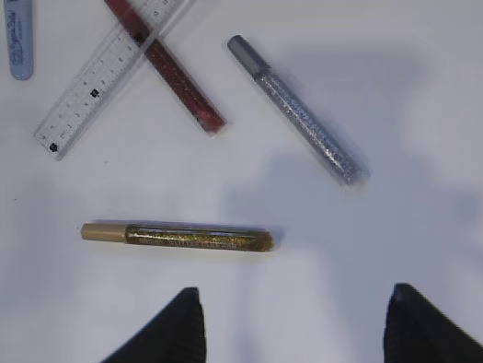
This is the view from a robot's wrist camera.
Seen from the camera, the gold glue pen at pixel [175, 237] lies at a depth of 29.8 cm.
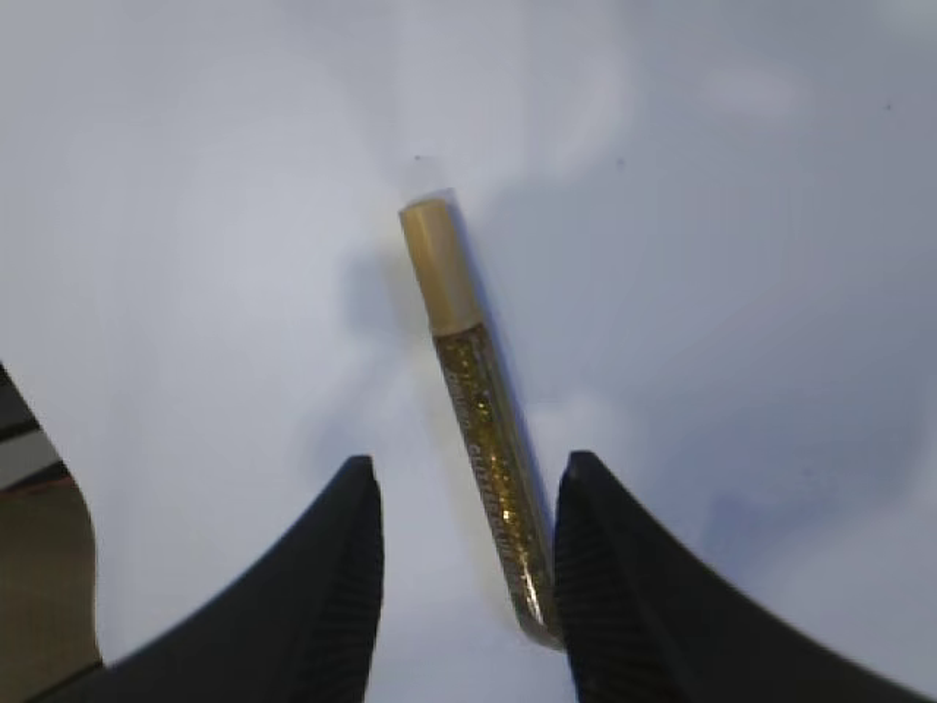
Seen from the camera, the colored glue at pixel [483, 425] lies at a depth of 18.1 cm.
